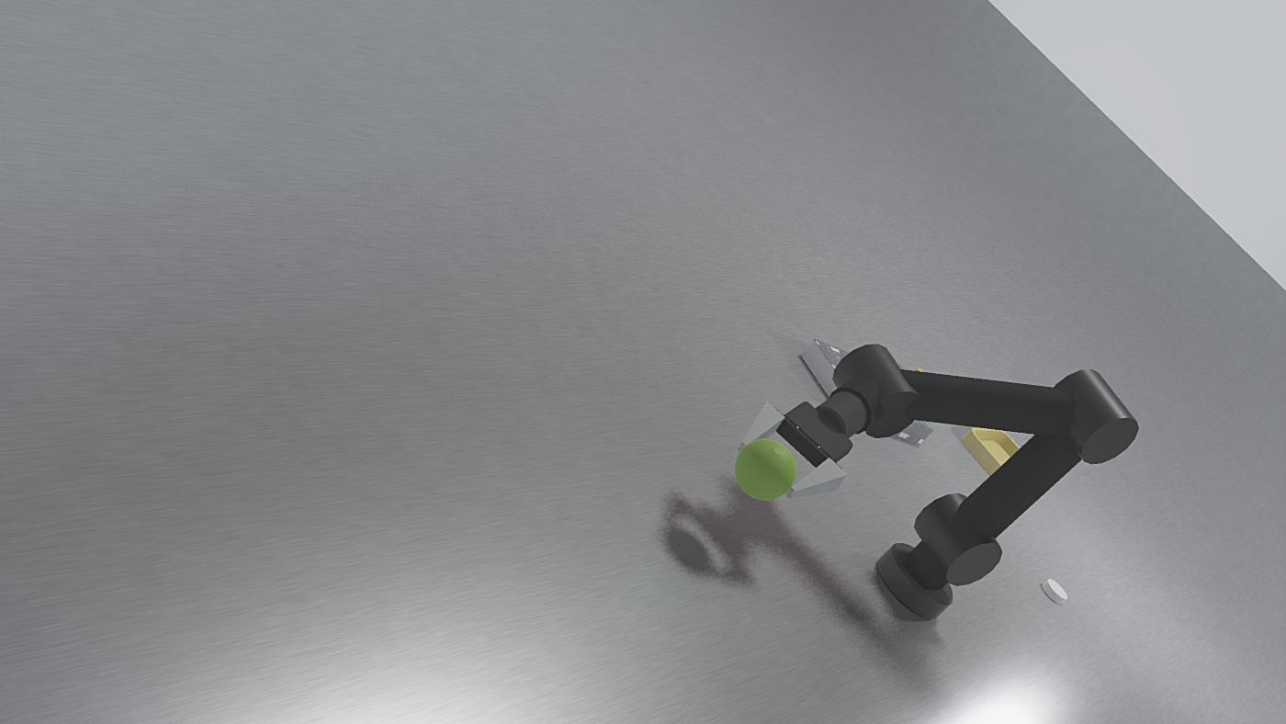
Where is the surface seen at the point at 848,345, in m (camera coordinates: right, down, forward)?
(0.326, -0.026, 3.022)

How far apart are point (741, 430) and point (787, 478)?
0.361 meters

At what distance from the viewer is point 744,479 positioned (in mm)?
2109

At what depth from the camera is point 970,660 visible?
2.404 m

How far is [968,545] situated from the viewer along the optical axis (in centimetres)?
234.6

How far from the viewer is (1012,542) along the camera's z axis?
2.846 m

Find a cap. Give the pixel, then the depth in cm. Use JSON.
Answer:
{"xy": [1054, 591], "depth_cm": 277.3}

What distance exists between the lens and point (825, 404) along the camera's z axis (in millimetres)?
2240

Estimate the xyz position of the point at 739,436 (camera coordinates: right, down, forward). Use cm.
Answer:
(12.4, 9.6, 244.4)

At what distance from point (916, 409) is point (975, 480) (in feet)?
2.216

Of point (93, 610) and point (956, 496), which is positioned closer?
point (93, 610)

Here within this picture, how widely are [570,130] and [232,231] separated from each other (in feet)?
3.366

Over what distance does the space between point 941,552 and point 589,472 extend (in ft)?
1.733

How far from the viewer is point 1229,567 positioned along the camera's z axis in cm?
356.2

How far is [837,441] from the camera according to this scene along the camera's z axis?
7.255ft

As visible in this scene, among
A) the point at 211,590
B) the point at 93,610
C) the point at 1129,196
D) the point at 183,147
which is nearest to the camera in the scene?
the point at 93,610

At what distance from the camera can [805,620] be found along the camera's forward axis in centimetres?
216.8

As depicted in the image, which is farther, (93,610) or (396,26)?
(396,26)
